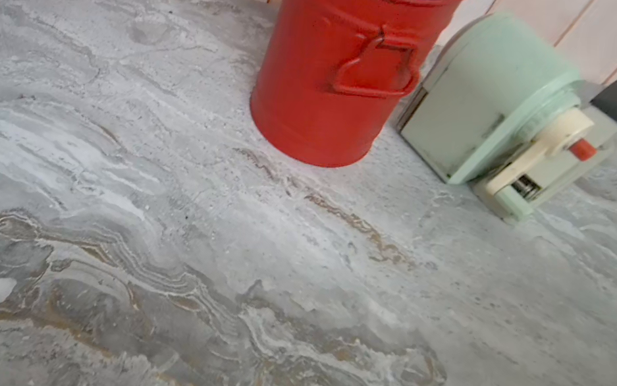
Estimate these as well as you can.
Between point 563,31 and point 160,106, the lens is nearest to point 160,106.
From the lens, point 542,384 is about 0.266 meters away.
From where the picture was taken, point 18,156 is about 0.220 meters away.
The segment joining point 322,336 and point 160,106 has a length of 0.164 meters.
